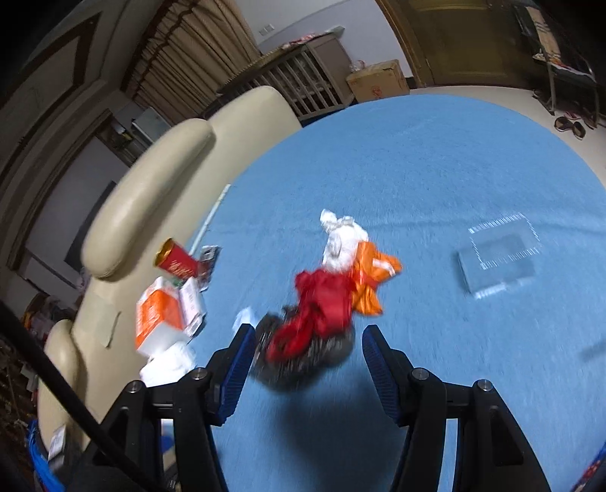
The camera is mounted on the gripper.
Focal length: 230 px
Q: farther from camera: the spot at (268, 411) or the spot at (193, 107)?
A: The spot at (193, 107).
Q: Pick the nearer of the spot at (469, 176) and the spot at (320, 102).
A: The spot at (469, 176).
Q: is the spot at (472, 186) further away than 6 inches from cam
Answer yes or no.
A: Yes.
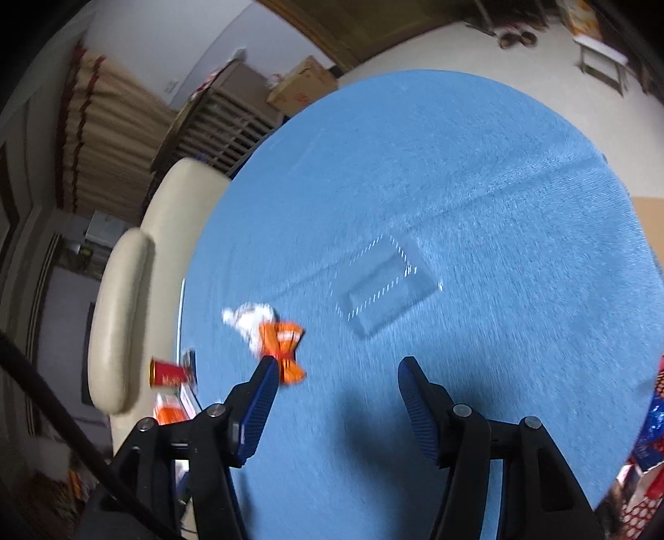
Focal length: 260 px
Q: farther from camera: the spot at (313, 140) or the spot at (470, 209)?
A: The spot at (313, 140).
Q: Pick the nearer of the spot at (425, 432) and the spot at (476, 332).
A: The spot at (425, 432).
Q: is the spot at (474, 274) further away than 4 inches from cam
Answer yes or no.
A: Yes.
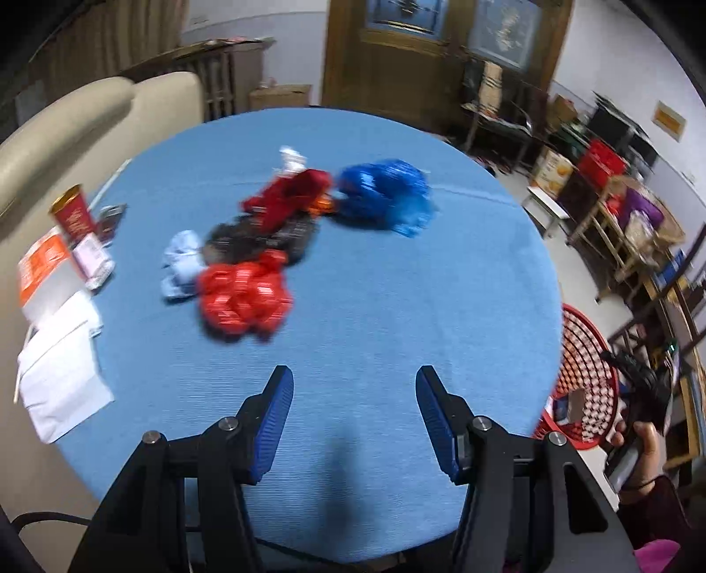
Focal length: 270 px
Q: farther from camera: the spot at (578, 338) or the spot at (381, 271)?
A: The spot at (578, 338).
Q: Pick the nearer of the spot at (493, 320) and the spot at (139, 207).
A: The spot at (493, 320).
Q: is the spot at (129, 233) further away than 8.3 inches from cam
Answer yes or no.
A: Yes.
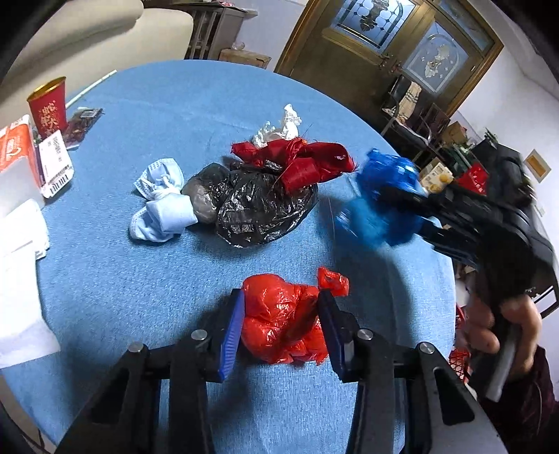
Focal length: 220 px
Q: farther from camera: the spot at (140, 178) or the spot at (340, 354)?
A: The spot at (140, 178).
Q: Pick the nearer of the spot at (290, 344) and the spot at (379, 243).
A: The spot at (290, 344).
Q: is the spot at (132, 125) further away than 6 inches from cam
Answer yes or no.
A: Yes.
